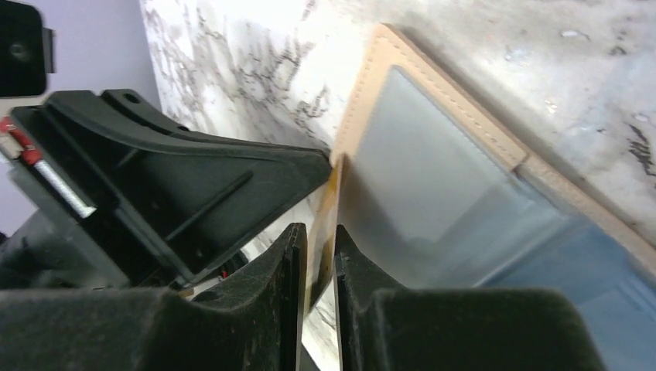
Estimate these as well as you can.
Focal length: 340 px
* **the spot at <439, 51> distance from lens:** 3.8 inches
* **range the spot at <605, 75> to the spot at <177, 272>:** 6.5 inches
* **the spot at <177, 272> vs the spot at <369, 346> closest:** the spot at <369, 346>
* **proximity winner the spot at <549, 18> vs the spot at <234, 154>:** the spot at <549, 18>
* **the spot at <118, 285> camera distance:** 5.7 inches
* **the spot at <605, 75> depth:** 2.6 inches
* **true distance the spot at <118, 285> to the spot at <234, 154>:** 3.0 inches
